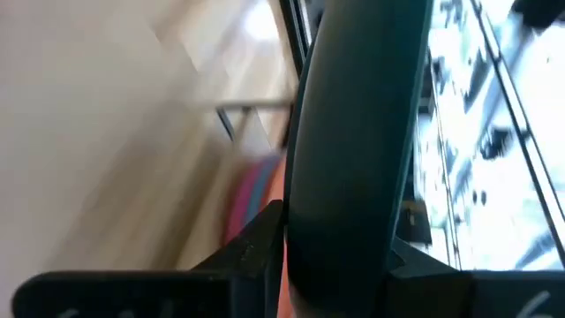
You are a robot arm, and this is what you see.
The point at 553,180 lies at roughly 72.5 inches from the camera.
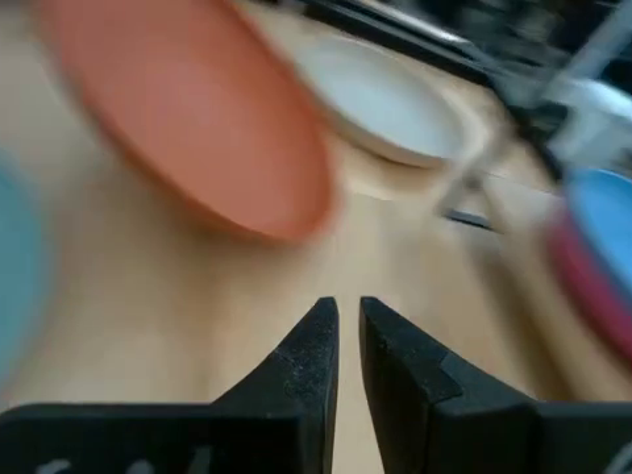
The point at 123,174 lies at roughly 9.2 inches from the camera.
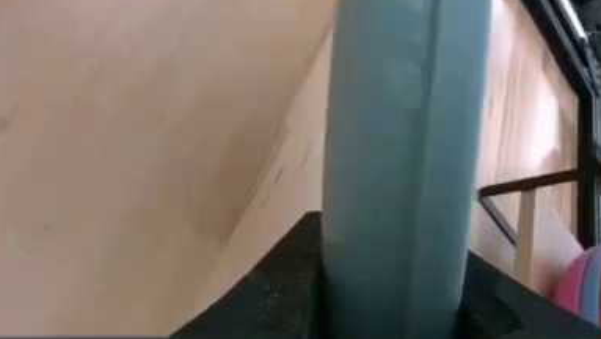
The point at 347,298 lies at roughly 3.0 inches from the camera.
